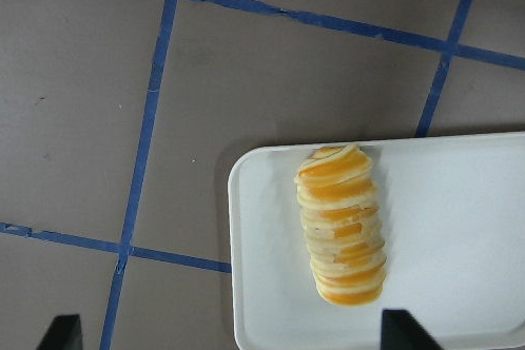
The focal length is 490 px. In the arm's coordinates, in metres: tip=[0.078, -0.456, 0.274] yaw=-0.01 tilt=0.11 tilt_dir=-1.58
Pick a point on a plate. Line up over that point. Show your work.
Plate: at (453, 208)
Spot straight below the gripper: (205, 142)
Gap right in the picture ≈ 0.224 m
Gap up in the picture ≈ -0.066 m
Picture right, in the arm's axes = (cos(yaw), sin(yaw)) = (cos(-0.01), sin(-0.01)) = (1.000, -0.010)
Picture up, in the arm's axes = (-sin(yaw), cos(yaw)) = (0.010, 1.000)
Move = gap right × picture right + gap up × picture up = 0.224 × (1.000, -0.010) + (-0.066) × (0.010, 1.000) = (0.223, -0.068) m
New position = tip + move = (0.078, -0.456) + (0.223, -0.068) = (0.301, -0.524) m
Distance to move = √(0.223² + (-0.068)²) = 0.233 m
Lined up already (within 0.02 m)? 0.233 ≥ 0.02, so no
